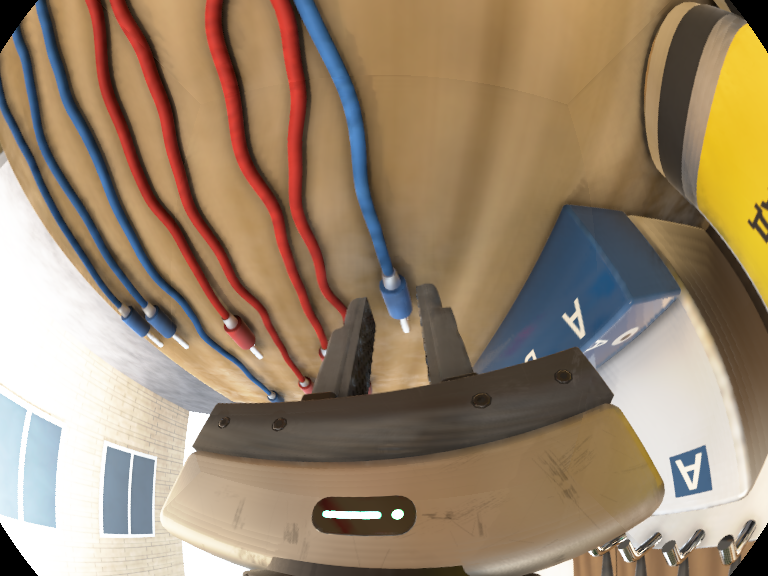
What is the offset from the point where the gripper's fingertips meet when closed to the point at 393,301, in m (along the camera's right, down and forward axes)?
(-0.001, -0.002, 0.006)

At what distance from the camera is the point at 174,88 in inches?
2.50

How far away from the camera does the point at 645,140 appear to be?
0.281 ft

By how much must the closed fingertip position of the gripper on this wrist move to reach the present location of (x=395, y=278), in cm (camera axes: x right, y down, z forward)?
(0.0, -1.5, -0.3)

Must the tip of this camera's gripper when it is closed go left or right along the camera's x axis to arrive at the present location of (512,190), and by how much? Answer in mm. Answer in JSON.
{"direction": "right", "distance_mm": 58}

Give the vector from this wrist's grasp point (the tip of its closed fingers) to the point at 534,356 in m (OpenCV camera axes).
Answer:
(0.099, 0.038, 0.014)

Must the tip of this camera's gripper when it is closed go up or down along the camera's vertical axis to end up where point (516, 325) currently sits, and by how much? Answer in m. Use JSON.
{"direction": "down", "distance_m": 0.019}

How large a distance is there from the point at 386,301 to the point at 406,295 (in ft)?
0.041

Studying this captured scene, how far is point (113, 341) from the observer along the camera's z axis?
5.943 ft

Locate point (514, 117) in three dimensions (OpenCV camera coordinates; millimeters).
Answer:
(55, -72, 89)

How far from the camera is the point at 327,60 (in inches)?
2.62

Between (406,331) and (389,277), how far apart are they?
0.064 metres

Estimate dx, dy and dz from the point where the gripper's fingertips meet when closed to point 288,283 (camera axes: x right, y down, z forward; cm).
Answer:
(-6.6, -1.3, 1.0)

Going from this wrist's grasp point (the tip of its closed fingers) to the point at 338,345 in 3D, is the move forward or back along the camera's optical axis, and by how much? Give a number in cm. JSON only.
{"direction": "back", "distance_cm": 4.1}

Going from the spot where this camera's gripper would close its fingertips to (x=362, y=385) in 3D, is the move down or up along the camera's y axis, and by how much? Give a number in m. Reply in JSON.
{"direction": "down", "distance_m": 0.029}

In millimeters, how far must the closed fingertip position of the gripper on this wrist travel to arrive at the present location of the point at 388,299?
7

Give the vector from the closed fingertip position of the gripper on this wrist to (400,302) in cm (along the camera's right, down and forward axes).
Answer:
(0.3, -0.2, 0.7)

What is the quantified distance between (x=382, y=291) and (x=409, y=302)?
22 millimetres

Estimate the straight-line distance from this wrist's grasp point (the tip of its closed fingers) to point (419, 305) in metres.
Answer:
0.028

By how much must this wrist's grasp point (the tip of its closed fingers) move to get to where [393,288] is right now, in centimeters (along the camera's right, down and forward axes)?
(-0.1, -1.0, 0.1)
